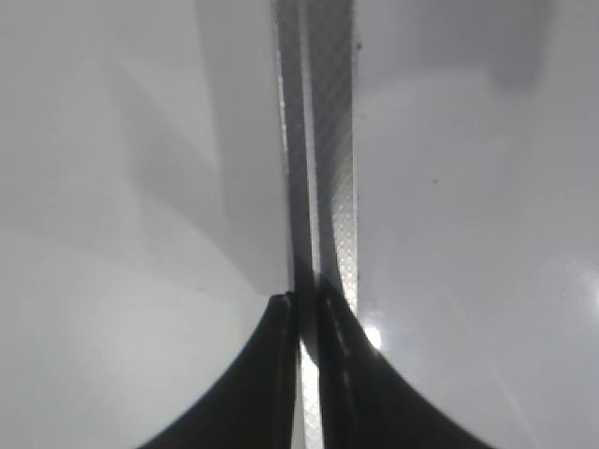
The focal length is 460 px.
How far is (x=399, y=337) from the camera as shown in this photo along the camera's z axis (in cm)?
13.4

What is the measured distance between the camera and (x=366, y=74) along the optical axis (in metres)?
0.10

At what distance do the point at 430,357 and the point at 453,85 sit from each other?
3.15 inches

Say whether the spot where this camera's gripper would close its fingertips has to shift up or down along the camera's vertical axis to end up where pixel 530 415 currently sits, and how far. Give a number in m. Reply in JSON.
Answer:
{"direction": "down", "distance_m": 0.032}

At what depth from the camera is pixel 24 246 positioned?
0.11m

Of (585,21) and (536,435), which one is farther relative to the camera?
(536,435)

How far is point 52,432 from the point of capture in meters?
0.14

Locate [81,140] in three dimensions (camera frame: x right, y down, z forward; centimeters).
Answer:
(-4.9, -1.6, 10.5)

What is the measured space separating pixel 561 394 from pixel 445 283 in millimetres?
61

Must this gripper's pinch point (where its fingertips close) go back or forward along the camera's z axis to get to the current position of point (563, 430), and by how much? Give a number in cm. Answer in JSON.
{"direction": "forward", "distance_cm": 3.5}

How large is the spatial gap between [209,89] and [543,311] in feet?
0.36

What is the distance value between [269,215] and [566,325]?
9.5 cm

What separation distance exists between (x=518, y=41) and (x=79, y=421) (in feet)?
0.50

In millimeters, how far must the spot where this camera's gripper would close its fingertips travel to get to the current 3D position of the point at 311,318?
8

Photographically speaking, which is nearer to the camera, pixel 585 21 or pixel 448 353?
pixel 585 21

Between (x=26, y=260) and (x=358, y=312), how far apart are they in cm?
8.7

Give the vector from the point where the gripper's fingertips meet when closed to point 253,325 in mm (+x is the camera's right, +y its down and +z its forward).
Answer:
(-16, -2, 10)

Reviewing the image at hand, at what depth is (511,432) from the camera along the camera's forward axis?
153 millimetres

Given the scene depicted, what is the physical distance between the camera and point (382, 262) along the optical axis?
125 mm

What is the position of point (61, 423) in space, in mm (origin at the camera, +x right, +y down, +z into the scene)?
(-69, 62, 135)

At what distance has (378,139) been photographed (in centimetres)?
11.0

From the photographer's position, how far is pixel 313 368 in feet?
0.42

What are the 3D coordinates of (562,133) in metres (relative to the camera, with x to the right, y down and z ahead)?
(0.063, -0.018, 0.111)

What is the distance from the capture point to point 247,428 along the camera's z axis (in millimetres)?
65
